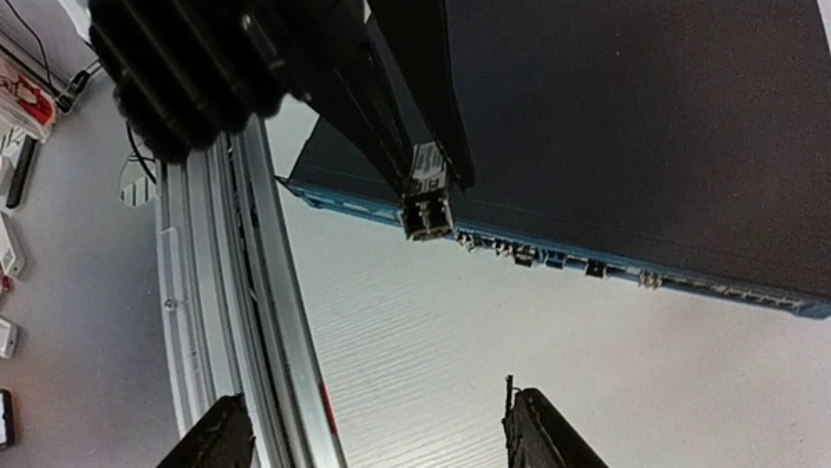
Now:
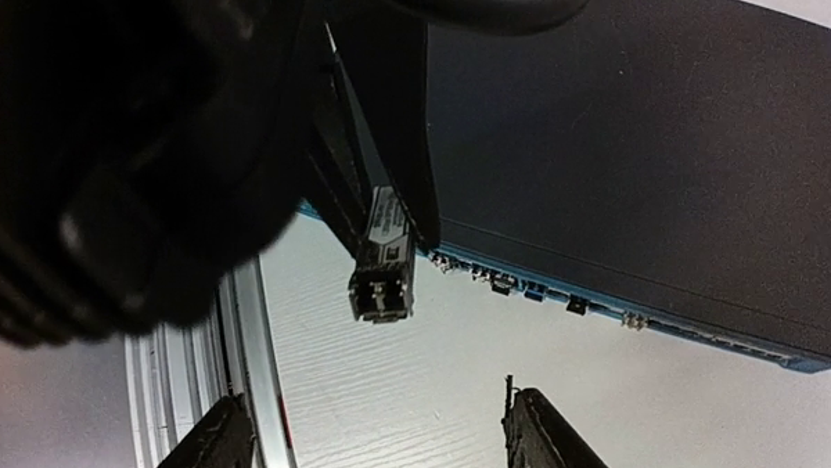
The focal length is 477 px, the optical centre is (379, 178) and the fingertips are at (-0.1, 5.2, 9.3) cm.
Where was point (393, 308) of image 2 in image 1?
[437, 224]
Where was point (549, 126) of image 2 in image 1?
[555, 107]
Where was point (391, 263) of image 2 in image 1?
[432, 190]
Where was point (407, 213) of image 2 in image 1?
[444, 153]
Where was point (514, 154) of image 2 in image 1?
[525, 135]
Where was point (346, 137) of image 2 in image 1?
[386, 99]
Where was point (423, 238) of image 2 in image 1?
[459, 176]
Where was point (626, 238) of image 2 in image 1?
[635, 203]
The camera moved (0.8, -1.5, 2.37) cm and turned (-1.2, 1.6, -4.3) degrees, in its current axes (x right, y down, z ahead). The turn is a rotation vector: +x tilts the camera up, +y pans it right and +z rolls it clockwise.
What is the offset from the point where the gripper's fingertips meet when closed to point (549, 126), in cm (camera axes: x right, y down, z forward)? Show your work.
In image 1: (555, 107)
Lens distortion: too large to triangulate
Estimated depth: about 31.8 cm
Right of the camera: about 11.9 cm
Down from the camera: about -3.6 cm
From the fingertips = (right, down, depth) - fingertips = (11.9, -3.6, 31.8) - (-0.1, 5.2, 9.3) = (12.0, -8.8, 22.5) cm
Between the fingers? no
